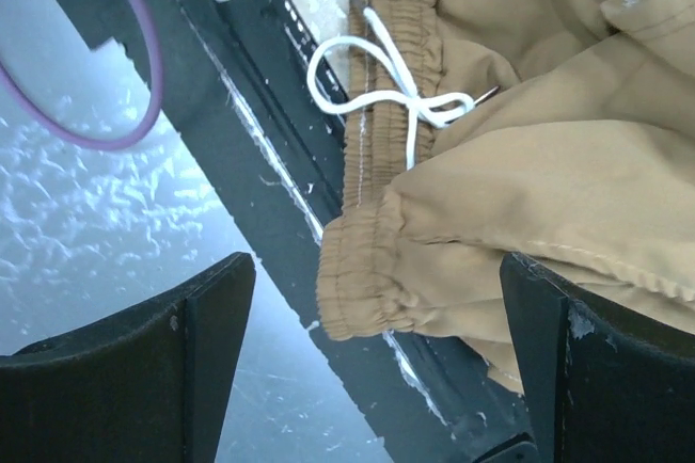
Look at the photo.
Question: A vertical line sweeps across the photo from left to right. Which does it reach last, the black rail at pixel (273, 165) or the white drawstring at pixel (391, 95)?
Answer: the white drawstring

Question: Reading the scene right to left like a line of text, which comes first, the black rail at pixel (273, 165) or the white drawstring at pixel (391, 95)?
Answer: the white drawstring

